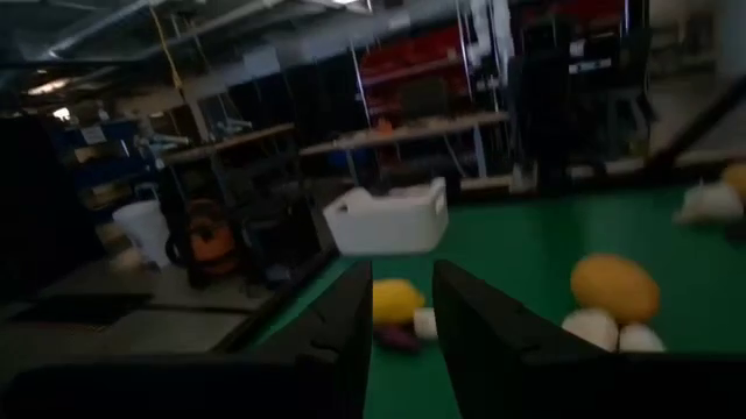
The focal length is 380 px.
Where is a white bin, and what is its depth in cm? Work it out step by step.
Location: (138, 217)
Opposite edges: (133, 204), (157, 264)
Size in the image = sqrt((157 - 133)**2 + (264 - 204)**2) = 65 px
Physical size ~ 58.6 cm
Distance from the camera = focal length * physical size / size in the image = 380 * 58.6 / 65 = 342.6 cm
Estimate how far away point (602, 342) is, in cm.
30.5
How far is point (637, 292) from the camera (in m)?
0.331
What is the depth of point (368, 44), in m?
3.606
